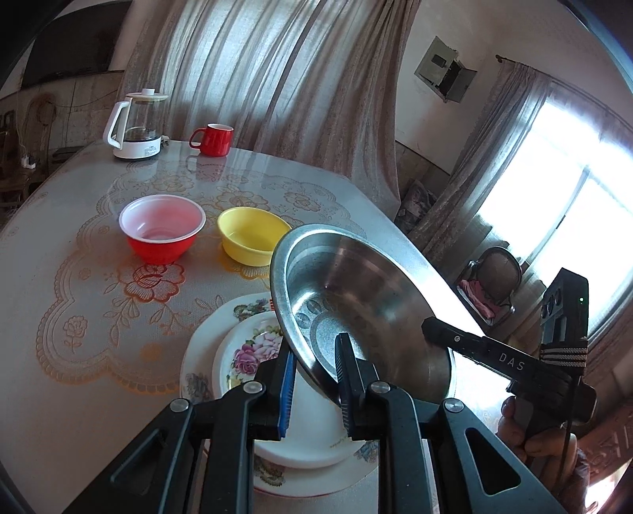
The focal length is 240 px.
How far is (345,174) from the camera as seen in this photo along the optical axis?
1725 millimetres

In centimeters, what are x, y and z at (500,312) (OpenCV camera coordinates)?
(157.5, 30.5, 160.9)

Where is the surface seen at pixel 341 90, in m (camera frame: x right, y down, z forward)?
(0.199, -1.368, 1.404)

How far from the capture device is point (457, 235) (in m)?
2.162

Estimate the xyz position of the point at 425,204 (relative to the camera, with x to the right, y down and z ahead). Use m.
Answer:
(1.238, -0.803, 2.451)

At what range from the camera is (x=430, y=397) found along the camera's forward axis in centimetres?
15.4

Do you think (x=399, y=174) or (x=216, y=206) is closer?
(x=216, y=206)

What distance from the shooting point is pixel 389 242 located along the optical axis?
1.966 ft

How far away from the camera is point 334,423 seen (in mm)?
193

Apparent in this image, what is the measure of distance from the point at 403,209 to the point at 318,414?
8.969 ft

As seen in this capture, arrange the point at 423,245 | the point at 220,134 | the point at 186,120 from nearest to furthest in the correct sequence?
1. the point at 220,134
2. the point at 186,120
3. the point at 423,245

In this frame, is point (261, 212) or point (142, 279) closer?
point (142, 279)

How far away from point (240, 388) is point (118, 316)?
21.3cm

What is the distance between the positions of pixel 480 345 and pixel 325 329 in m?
0.119

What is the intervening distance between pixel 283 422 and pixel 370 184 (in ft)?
6.702

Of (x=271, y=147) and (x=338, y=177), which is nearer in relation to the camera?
(x=338, y=177)

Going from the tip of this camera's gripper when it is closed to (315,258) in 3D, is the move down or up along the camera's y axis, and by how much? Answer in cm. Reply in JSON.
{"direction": "up", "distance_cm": 4.8}

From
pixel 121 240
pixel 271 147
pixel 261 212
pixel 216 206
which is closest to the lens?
pixel 121 240

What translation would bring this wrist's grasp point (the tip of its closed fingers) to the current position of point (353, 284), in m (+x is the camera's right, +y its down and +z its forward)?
(0.036, -0.027, 0.089)

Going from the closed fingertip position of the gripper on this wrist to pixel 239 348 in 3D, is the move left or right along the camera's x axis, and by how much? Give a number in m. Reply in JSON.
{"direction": "left", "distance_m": 0.066}

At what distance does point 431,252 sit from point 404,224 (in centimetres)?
44.1

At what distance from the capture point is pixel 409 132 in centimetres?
212.4

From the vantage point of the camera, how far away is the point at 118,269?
0.743ft

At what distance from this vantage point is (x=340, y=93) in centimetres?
141.7

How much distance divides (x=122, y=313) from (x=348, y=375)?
24.1cm

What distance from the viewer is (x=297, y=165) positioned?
2.615 feet

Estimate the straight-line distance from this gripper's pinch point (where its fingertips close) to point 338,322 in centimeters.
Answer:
6.6
